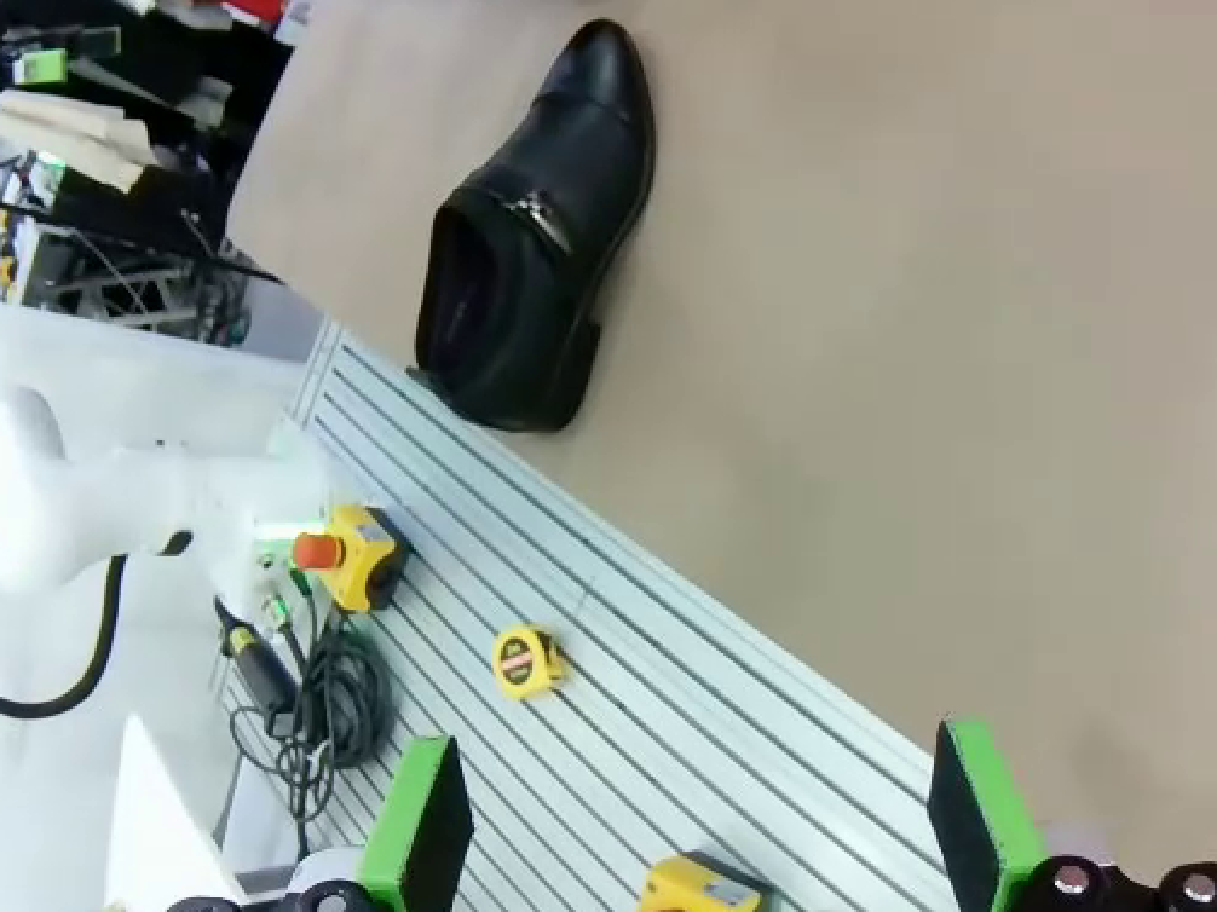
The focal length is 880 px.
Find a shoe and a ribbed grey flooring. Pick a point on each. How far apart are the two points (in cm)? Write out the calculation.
Shoe: at (535, 223), depth ~ 46.7 cm
Ribbed grey flooring: at (688, 734), depth ~ 63.3 cm
Gap across the image ~ 33.8 cm
Depth gap = 63.3 - 46.7 = 16.6 cm
Total distance = sqrt(gap across the image**2 + depth gap**2) = sqrt(33.8**2 + 16.6**2) = 37.7 cm
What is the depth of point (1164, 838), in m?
0.323
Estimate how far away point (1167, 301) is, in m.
0.342
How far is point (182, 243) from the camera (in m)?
2.435
